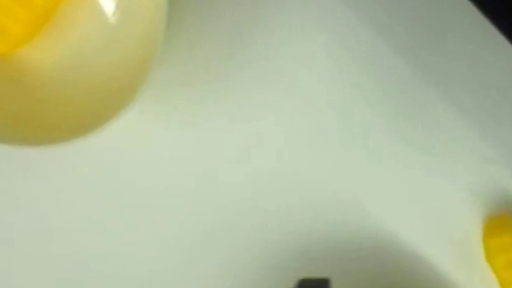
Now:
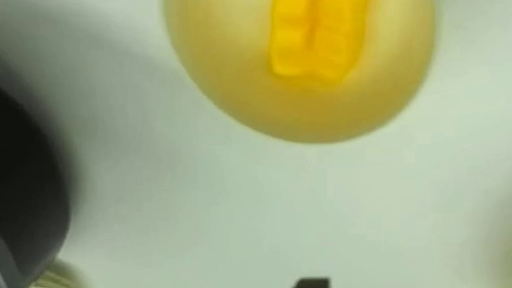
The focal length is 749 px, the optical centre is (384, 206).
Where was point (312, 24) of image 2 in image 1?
[33, 7]
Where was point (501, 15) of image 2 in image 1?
[262, 56]
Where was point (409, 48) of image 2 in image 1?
[135, 53]
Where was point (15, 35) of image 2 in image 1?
out of view
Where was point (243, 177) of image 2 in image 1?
out of view
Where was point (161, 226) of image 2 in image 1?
out of view
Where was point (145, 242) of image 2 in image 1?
out of view
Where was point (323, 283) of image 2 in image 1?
on the gripper
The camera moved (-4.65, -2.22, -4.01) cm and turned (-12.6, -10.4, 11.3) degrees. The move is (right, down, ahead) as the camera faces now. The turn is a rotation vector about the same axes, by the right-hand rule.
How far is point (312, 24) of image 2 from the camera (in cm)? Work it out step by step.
Match in image 1: (33, 7)
Lens distortion: small
Without the rotation = (33, 7) rotated by (12.6, 10.4, -11.3) degrees = (120, -98)
Parallax in x = 120 - 312 = -192 px
Pixels from centre = 120 - 384 = -264 px
Depth = (focal length * move right - pixels from centre * move ahead) / parallax = (749 * (-4.65) - (-264) * (-4.01)) / (-192) = (-3482.85 - 1058.64) / (-192) = -4541.49 / (-192) = 23.7 cm
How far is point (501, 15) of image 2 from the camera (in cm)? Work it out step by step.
Match in image 1: (262, 56)
Lens distortion: small
Without the rotation = (262, 56) rotated by (12.6, 10.4, -11.3) degrees = (350, -106)
Parallax in x = 350 - 501 = -151 px
Pixels from centre = 350 - 384 = -34 px
Depth = (focal length * move right - pixels from centre * move ahead) / parallax = (749 * (-4.65) - (-34) * (-4.01)) / (-151) = (-3482.85 - 136.34) / (-151) = -3619.19 / (-151) = 24.0 cm
